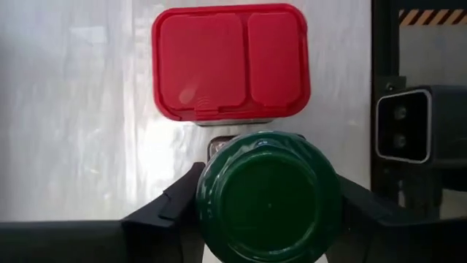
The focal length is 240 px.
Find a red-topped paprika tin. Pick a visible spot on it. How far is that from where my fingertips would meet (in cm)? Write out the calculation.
Where the fingertips would meet: pixel (257, 175), depth ≈ 11.0 cm
Red-topped paprika tin: pixel (231, 62), depth ≈ 8.9 cm
Ahead = object depth - fingertip depth = 8.9 - 11.0 = -2.1 cm
Right of the fingertips ≈ -1.2 cm
Down from the fingertips ≈ -4.6 cm
Total distance = √(ahead² + right² + down²) = √((-2.1)² + (-1.2)² + (-4.6)²) = 5.2 cm
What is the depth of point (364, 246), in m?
0.061
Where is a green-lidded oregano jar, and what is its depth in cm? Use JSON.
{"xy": [269, 197], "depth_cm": 6.7}
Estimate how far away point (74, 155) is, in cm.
17.0
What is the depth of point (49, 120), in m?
0.170
